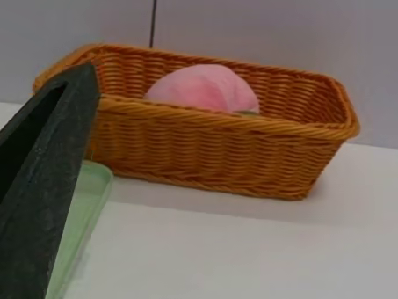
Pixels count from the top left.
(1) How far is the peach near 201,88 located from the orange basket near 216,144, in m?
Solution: 0.061 m
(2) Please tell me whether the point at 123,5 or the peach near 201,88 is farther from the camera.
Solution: the point at 123,5
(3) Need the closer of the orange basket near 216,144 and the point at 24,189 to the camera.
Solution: the point at 24,189
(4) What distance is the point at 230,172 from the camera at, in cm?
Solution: 52.7 cm
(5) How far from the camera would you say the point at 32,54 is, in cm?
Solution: 68.0 cm
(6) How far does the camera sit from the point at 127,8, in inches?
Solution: 25.6 in
